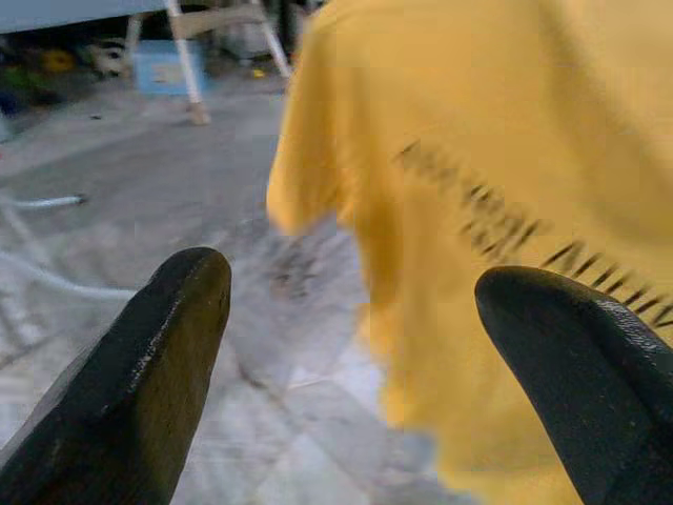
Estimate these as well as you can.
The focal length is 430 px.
Let me know the depth of pixel (278, 259). Report lengths in cm.
Around 117.2cm.
From where this photo was taken, how far away is pixel (12, 311)? Report lengths in cm.
Roughly 96.6cm.
How far do you reckon pixel (278, 259) is from pixel (207, 330)? Report lengths in cm.
That's roughly 109.7cm.
Along the viewing direction, how far away is pixel (532, 238)? Report lengths in cm.
25.9cm or so.
Depth reading at pixel (207, 330)? Report lengths in cm.
About 8.5cm from the camera.
Please give distance of pixel (12, 311) from pixel (247, 381). Report lengths in cm.
The distance is about 57.0cm.
Which of pixel (57, 258) or pixel (247, 381) is the shorter distance from the camera?
Pixel (247, 381) is in front.
How far is pixel (327, 371) from me, looking through this camera? Report lengths in cm.
I'd say 92.9cm.
